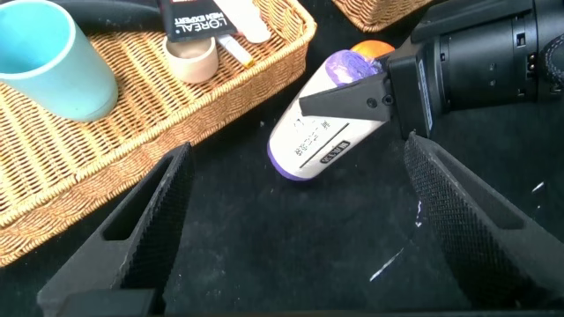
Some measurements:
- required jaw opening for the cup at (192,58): 5 centimeters
